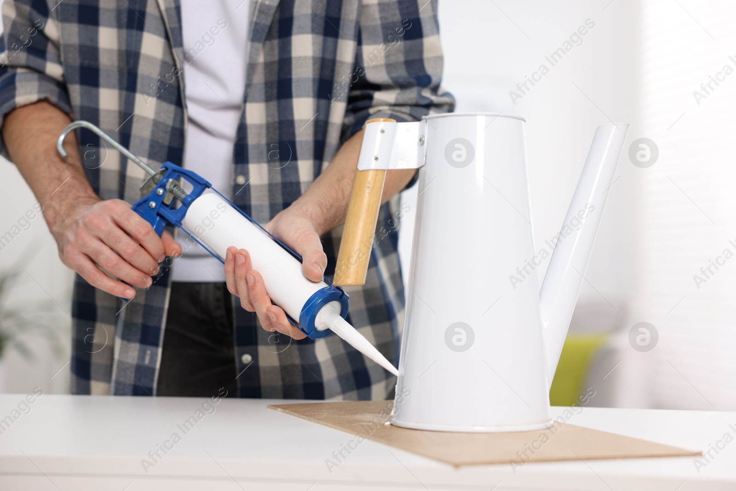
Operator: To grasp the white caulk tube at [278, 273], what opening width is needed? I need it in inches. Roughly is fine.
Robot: 2 in
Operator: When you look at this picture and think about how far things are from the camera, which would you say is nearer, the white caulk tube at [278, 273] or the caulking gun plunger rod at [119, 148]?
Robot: The white caulk tube
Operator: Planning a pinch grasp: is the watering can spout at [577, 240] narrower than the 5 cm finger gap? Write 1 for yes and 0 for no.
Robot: 1
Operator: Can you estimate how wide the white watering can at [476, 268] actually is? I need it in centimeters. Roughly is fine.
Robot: 29 cm
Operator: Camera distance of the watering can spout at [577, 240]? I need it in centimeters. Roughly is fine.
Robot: 83 cm
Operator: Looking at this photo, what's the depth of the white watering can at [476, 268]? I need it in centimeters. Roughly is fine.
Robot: 77 cm
